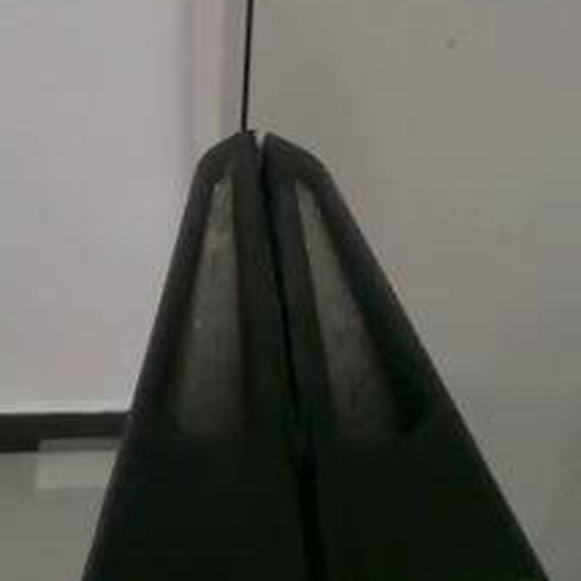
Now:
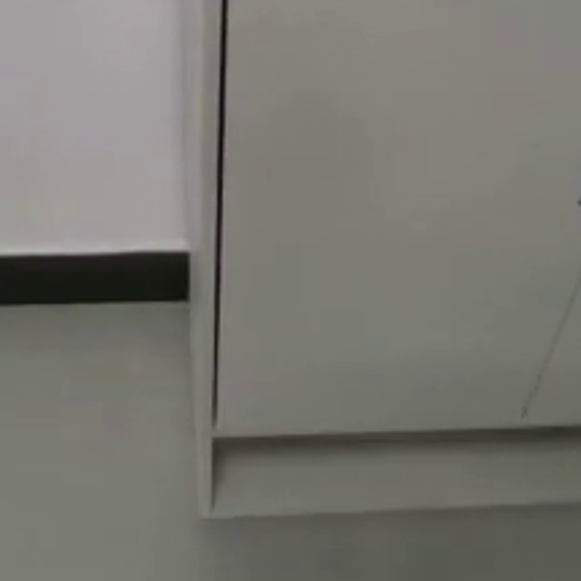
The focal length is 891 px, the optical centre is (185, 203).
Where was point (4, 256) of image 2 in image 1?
[15, 412]
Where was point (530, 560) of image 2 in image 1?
out of view
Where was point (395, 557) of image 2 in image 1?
out of view
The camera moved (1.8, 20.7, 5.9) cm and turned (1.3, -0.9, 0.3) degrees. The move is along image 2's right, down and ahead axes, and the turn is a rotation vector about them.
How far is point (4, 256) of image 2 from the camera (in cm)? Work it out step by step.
Same point in image 1: (15, 412)
Lens distortion: small
Without the rotation = (15, 412) rotated by (-1.3, 0.9, -0.3) degrees = (30, 434)
Parallax in y = 434 - 256 = 178 px
Pixels from centre = 434 - 203 = 231 px
Depth = (focal length * move down - pixels from centre * move ahead) / parallax = (891 * 20.7 - 231 * 5.9) / 178 = (18443.7 - 1362.9) / 178 = 17080.8 / 178 = 96.0 cm
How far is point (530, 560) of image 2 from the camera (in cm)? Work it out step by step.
Same point in image 1: out of view, so can't triangulate
Estimated depth ~ 81.2 cm
